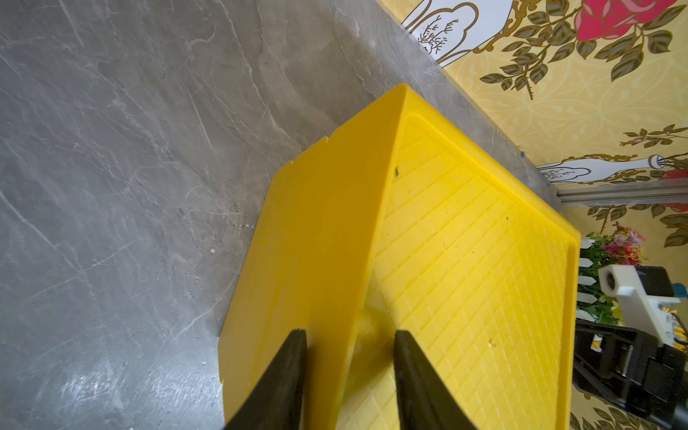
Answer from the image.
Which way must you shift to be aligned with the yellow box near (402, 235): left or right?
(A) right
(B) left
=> A
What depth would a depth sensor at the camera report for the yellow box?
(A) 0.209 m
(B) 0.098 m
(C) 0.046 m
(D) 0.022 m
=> B
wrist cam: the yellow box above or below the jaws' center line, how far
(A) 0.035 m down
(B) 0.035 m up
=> B
